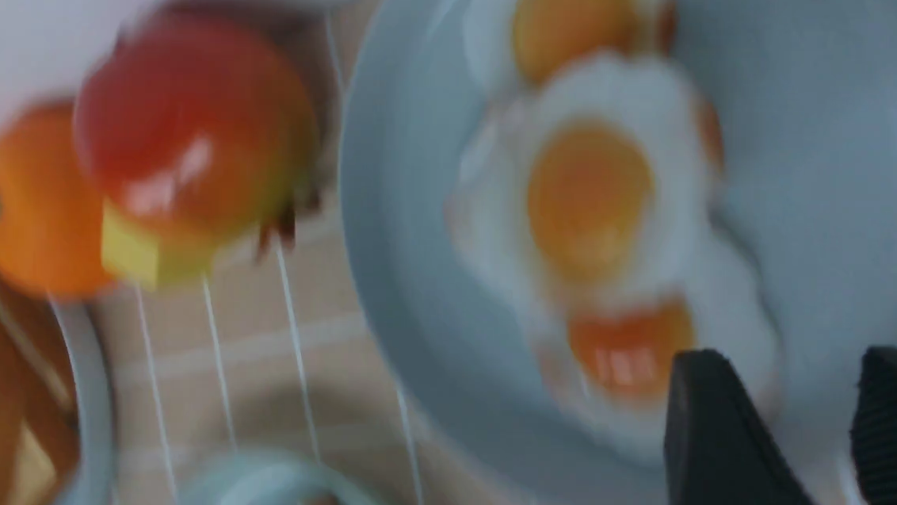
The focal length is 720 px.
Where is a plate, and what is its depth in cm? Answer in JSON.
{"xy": [816, 50], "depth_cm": 19.8}
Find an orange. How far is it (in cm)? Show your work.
Position in the image: (41, 216)
Opposite edges: (29, 111), (49, 293)
Size in pixels = sqrt((49 - 29)**2 + (293 - 111)**2) = 183 px
Actual size ~ 8.0 cm
Depth = focal length * actual size / size in pixels = 720 * 8.0 / 183 = 31.5 cm
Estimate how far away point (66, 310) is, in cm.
35.7
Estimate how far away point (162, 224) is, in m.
0.239
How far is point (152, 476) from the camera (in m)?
0.357
